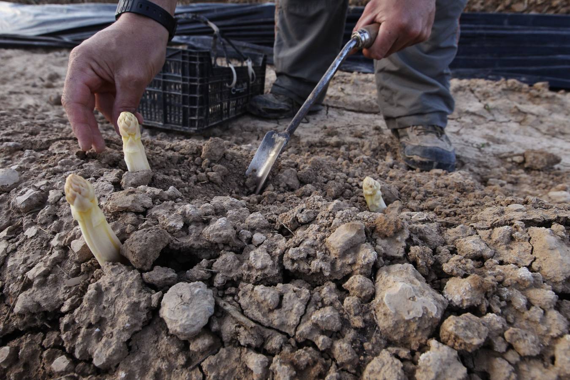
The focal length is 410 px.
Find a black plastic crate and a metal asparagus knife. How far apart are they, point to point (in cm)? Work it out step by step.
Black plastic crate: pixel (199, 91), depth ≈ 94.6 cm
Metal asparagus knife: pixel (283, 137), depth ≈ 72.7 cm
Difference in the image plane ≈ 23.6 cm
Depth difference = 94.6 - 72.7 = 21.9 cm
Straight-line distance = sqrt(difference in the image plane^2 + depth difference^2) = sqrt(23.6^2 + 21.9^2) = 32.2 cm
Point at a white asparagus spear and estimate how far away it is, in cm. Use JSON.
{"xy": [92, 221], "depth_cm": 45.9}
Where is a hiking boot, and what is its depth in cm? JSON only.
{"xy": [276, 106], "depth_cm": 114.8}
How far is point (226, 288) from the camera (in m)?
0.482
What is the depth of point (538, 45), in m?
1.546
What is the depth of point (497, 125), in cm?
129.0
